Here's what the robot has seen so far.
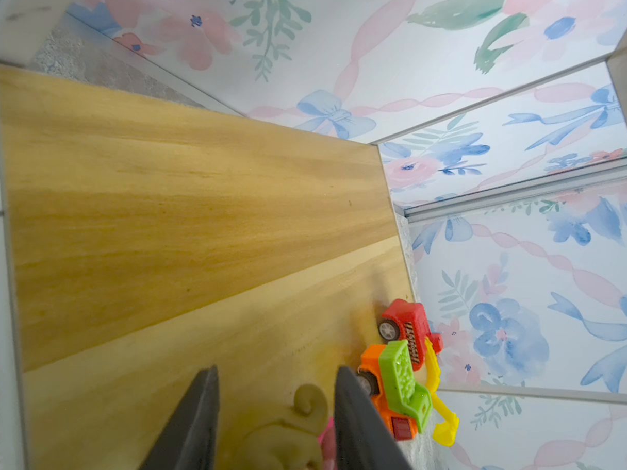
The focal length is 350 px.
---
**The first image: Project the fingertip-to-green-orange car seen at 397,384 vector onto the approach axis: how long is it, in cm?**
I'd say 6.3 centimetres.

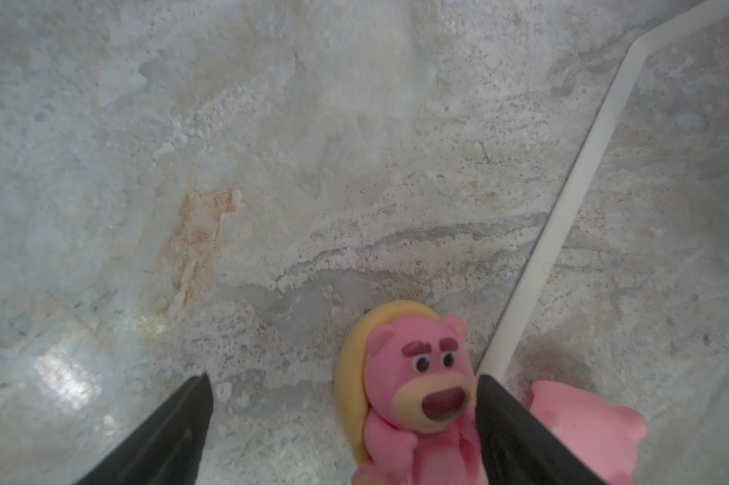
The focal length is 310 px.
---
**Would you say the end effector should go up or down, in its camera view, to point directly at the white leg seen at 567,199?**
Up, in the image.

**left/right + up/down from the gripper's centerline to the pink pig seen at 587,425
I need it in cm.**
Translate 9.8 centimetres right and 3.6 centimetres down.

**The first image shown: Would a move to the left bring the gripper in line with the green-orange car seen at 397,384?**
No

